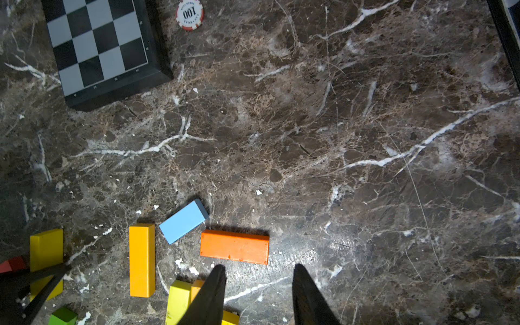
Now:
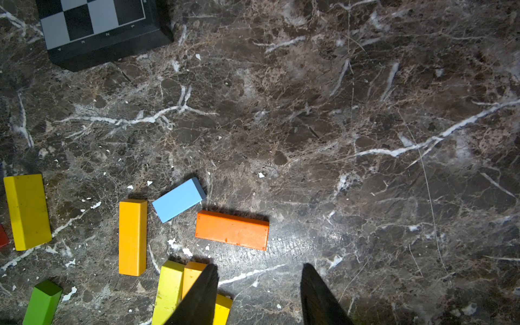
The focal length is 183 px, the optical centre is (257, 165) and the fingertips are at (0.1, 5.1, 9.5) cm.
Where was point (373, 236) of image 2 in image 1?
[370, 244]
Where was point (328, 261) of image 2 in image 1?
[328, 271]
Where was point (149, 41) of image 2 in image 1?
[152, 81]
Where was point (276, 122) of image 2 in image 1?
[269, 143]
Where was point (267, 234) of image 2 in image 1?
[268, 248]
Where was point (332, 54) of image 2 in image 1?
[315, 78]
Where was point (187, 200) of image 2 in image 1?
[191, 220]
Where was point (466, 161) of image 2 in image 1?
[450, 165]
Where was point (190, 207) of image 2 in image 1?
[194, 227]
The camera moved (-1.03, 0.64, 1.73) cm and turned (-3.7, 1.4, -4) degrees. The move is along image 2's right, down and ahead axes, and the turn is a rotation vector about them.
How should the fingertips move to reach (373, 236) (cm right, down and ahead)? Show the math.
In image 1: (370, 244)
Lens distortion: small
With the camera's turn undone = (370, 244) rotated by (3.7, -1.4, 4) degrees = (356, 237)
Disparity in x = 356 - 373 = -17 px
Pixels from centre = 356 - 257 = 99 px
Depth = (focal length · move right - pixels from centre · move ahead) / disparity = (183 · (-1.03) - 99 · 1.73) / (-17) = (-188.49 - 171.27) / (-17) = -359.76 / (-17) = 21.2 cm
Right of the camera ≈ 13.6 cm
Down from the camera ≈ 7.7 cm
From the fingertips = (right, down, depth) - fingertips = (13.6, 7.7, 21.2) - (0.1, 5.1, 9.5) = (13.5, 2.6, 11.7) cm
Is that point where the fingertips would close? no
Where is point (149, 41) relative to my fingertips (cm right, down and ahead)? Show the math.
In image 1: (152, 81)
Lens distortion: small, but non-square pixels can throw off triangulation
Depth by eye ≈ 21.1 cm
Right of the camera ≈ -12.5 cm
Down from the camera ≈ -13.4 cm
From the fingertips = (right, down, depth) - fingertips = (-12.5, -13.4, 21.1) - (0.1, 5.1, 9.5) = (-12.6, -18.5, 11.6) cm
Is that point where the fingertips would close? no
